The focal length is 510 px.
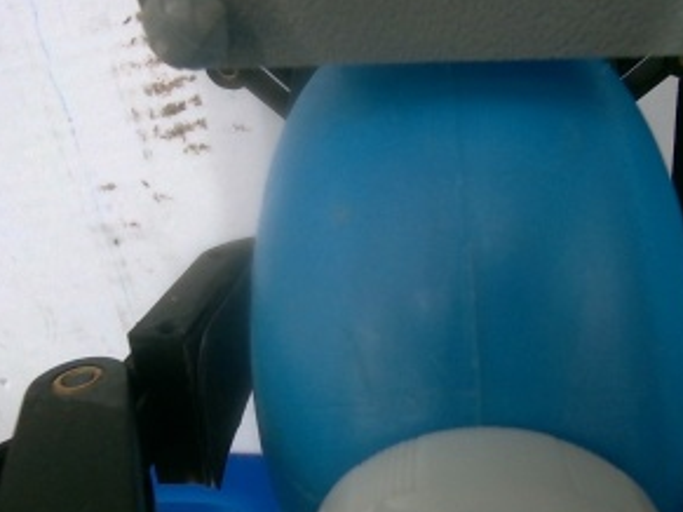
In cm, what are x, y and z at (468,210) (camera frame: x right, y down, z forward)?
(1.6, -0.6, 6.3)

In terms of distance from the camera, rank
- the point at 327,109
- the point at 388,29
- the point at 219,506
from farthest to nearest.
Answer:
1. the point at 219,506
2. the point at 327,109
3. the point at 388,29

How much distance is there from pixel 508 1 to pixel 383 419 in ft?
0.156

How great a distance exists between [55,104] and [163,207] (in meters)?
0.076

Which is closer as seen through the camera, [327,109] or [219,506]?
[327,109]

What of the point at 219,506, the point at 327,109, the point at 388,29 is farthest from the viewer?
the point at 219,506

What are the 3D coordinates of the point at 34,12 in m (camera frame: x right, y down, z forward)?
(-0.153, -0.121, 0.261)

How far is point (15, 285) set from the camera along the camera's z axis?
325 mm

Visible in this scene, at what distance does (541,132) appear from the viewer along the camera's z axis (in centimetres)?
6.4

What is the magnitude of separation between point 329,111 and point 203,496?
0.299 metres

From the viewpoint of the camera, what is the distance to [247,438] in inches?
13.08

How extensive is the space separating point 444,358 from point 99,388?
0.153 ft

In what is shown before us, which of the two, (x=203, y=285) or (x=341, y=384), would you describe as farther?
(x=203, y=285)

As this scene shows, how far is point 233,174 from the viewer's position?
0.271 m

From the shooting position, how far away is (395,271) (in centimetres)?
6.4

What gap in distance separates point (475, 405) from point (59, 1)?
287mm

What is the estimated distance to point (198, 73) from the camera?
0.839 feet

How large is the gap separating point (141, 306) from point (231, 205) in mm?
90

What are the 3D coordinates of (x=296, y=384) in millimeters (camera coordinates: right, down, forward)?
(-6, 17, 67)

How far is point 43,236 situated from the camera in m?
0.308

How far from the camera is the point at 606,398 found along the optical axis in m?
0.060

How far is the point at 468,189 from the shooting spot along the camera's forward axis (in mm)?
63

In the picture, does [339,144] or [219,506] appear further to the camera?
[219,506]
